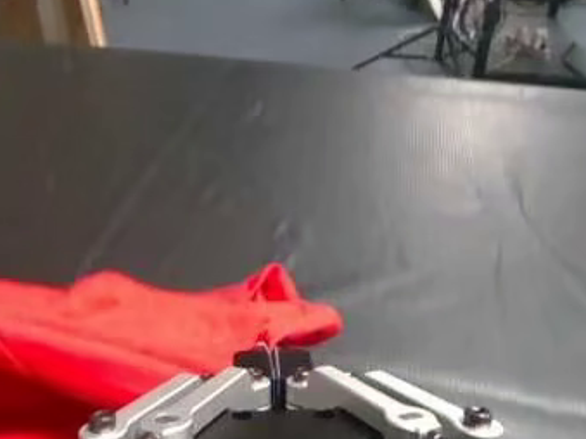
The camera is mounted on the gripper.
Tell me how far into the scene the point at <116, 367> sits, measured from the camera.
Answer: 24.8 centimetres
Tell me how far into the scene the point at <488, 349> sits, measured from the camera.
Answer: 31.0 centimetres
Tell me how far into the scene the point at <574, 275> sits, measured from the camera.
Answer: 35.5 centimetres
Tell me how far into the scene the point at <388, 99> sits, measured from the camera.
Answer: 52.6 centimetres
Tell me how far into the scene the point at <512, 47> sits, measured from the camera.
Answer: 257.9 centimetres
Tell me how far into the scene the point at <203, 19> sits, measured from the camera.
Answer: 297.8 centimetres
